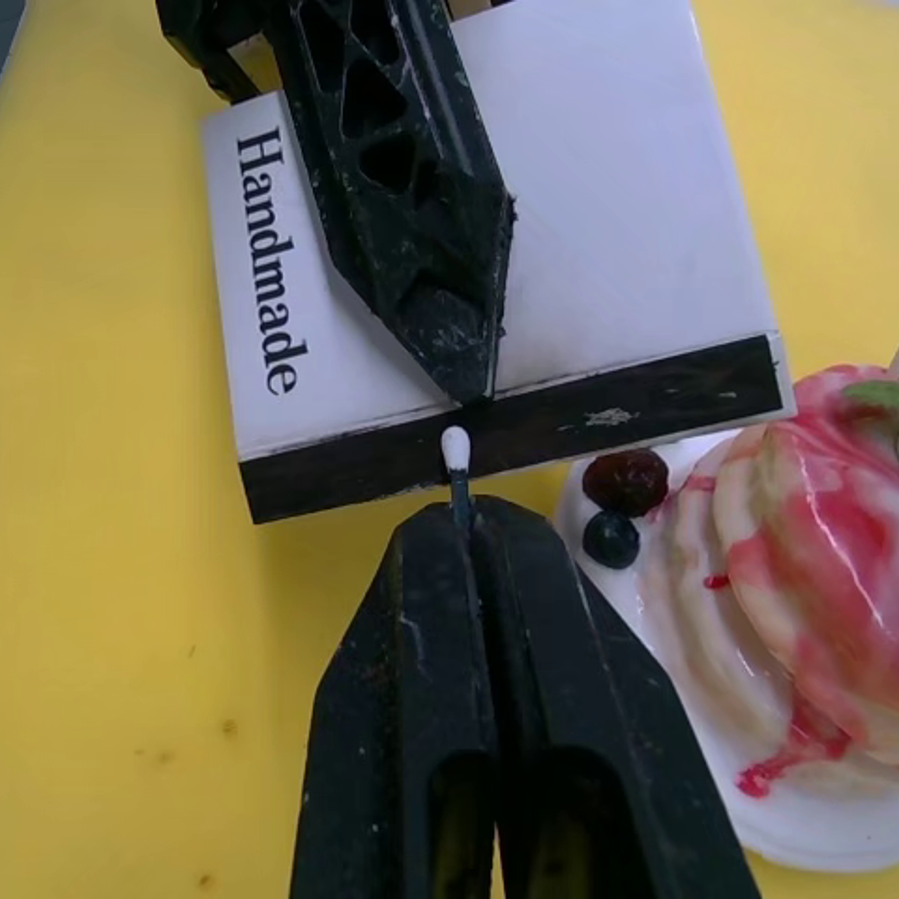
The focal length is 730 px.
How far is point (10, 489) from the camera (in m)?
0.160
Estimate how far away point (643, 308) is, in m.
0.109
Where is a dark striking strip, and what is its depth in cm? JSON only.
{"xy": [725, 383], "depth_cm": 10.5}
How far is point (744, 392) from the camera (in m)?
0.105
